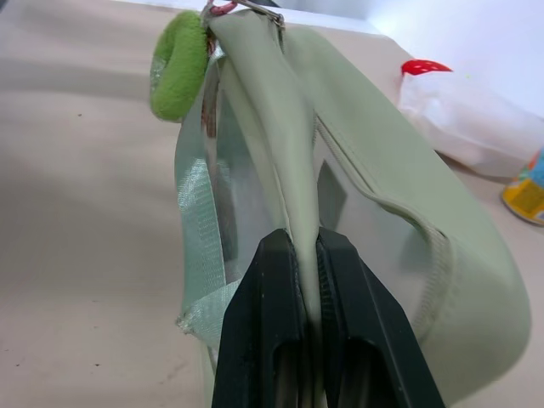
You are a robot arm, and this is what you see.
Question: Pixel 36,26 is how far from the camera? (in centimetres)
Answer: Approximately 46.3 centimetres.

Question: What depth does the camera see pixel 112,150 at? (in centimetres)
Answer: Approximately 31.8 centimetres.

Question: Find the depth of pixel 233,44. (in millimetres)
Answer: Approximately 146 millimetres.

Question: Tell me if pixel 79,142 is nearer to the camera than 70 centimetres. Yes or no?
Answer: Yes.

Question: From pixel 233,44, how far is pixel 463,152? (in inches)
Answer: Approximately 14.1 inches.

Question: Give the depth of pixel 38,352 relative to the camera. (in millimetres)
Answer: Approximately 190 millimetres.

